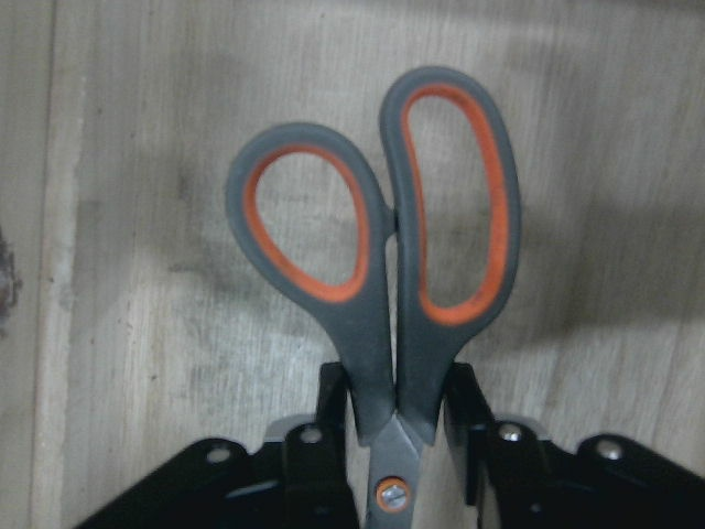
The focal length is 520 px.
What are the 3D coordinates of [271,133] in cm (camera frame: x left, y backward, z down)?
(2.5, -14.5, -3.6)

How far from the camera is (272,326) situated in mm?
192

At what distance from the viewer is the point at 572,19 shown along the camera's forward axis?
17.8cm

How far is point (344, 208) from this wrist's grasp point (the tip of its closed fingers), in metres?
0.066

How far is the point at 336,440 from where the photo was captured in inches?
4.56

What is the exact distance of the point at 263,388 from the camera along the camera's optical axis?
0.195 m

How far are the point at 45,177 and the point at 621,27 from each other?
0.191 m

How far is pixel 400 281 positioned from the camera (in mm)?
143

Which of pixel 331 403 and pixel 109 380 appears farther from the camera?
pixel 109 380

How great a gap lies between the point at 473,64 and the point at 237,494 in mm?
153

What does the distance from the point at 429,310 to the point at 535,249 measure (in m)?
0.066

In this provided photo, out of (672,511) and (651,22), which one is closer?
(672,511)

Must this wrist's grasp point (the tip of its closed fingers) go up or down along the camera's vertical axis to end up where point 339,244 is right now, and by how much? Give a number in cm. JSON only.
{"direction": "up", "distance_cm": 4.5}

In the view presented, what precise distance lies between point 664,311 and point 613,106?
0.078 meters

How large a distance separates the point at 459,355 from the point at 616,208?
78mm

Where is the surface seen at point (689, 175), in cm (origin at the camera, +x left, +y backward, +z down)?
(-11.8, -18.5, -3.1)

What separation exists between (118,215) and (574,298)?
164mm

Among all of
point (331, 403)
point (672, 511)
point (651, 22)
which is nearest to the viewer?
point (672, 511)

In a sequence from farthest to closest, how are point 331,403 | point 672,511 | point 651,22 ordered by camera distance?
point 651,22, point 331,403, point 672,511

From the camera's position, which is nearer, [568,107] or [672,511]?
[672,511]

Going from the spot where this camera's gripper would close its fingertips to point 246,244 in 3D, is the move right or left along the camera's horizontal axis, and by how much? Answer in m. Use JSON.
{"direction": "left", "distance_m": 0.043}

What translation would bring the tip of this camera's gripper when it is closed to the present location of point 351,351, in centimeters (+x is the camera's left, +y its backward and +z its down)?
(1.4, 1.5, -1.4)

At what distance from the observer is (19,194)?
13.5 cm

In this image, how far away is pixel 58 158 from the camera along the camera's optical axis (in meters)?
0.146

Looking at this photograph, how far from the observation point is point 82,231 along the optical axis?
15.7 cm

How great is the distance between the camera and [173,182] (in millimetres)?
183

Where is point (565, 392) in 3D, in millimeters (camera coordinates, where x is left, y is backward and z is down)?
(-78, -197, 50)
